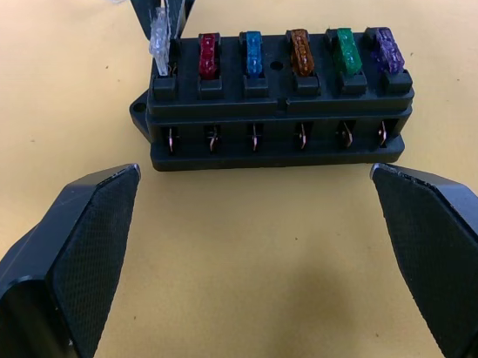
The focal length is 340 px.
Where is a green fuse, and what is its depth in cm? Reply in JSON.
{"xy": [346, 55], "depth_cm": 11.6}
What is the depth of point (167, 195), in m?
0.127
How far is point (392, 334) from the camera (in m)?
0.094
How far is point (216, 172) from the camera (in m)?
0.133
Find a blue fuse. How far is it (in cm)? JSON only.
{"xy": [253, 37], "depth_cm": 12.2}
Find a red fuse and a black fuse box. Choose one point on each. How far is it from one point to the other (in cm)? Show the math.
Red fuse: at (207, 59), depth ≈ 11.7 cm
Black fuse box: at (279, 118), depth ≈ 11.8 cm
Difference in the image plane ≈ 3.1 cm
Depth difference = 11.8 - 11.7 = 0.1 cm
Distance = √(difference in the image plane² + depth difference²) = √(3.1² + 0.1²) = 3.1 cm
